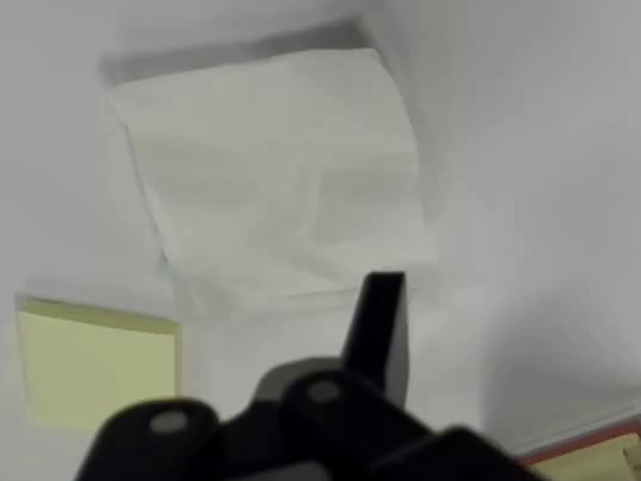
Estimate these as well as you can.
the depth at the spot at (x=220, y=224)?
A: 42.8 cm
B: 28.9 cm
A
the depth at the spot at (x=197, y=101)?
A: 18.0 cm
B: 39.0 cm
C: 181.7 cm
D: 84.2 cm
B
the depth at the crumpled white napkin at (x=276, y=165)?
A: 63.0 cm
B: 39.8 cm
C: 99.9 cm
B
